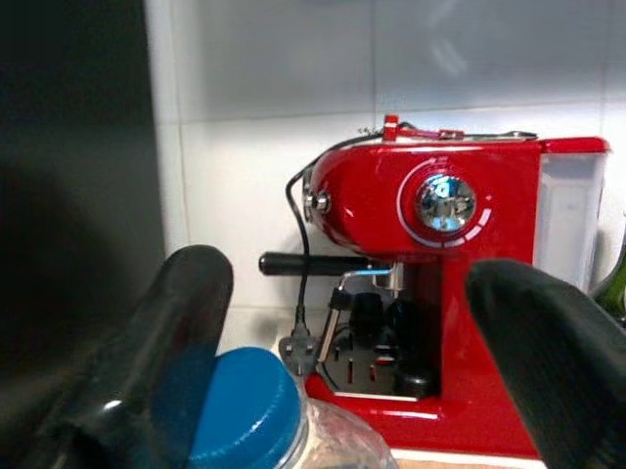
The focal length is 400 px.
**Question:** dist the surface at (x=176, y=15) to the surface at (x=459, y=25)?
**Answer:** 37.3 centimeters.

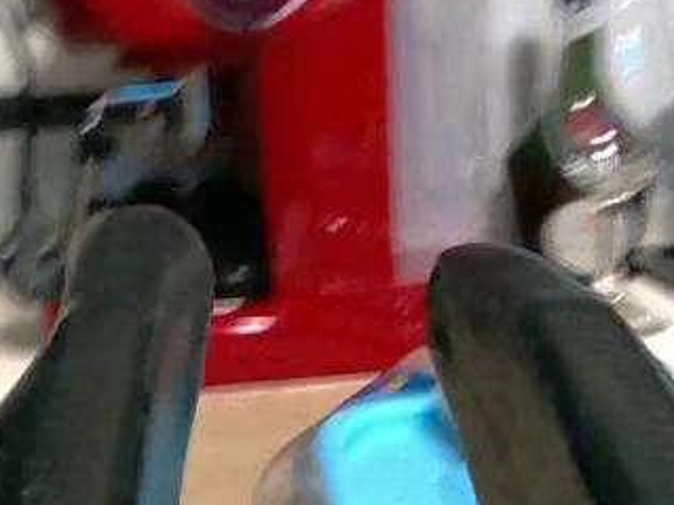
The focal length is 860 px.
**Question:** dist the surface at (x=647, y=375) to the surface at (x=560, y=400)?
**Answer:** 0.7 centimeters.

